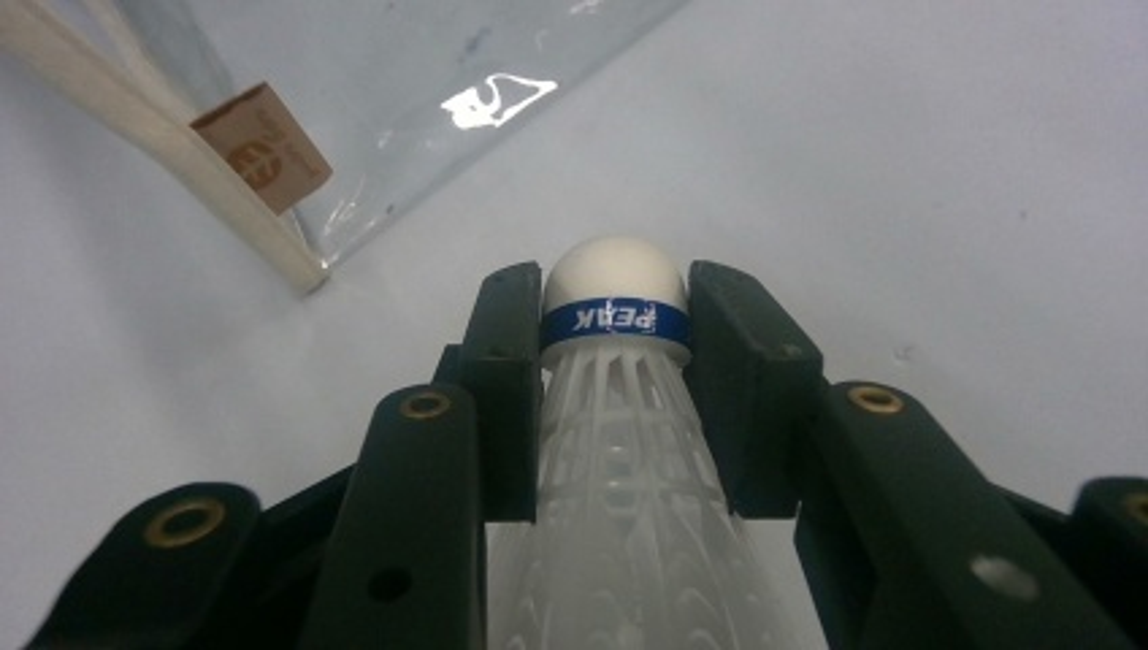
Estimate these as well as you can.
Would pushing the shuttlecock at (610, 407) to the left, as seen from the camera, move it toward the small tan label at (261, 144)?
Answer: Yes
If this photo were flipped horizontally, left to right, would the shuttlecock at (610, 407) be on the left or right side of the small tan label at (261, 144)?
Answer: Left
